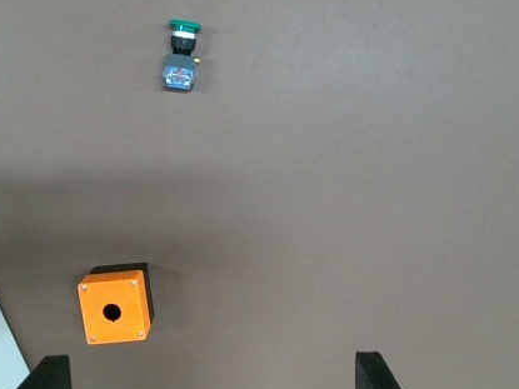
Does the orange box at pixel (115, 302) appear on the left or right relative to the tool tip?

left

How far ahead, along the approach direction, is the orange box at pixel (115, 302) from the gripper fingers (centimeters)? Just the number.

39.9

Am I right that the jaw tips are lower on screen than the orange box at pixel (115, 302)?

yes

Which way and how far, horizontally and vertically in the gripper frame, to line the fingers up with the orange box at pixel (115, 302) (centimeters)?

13.9 left and 12.5 down

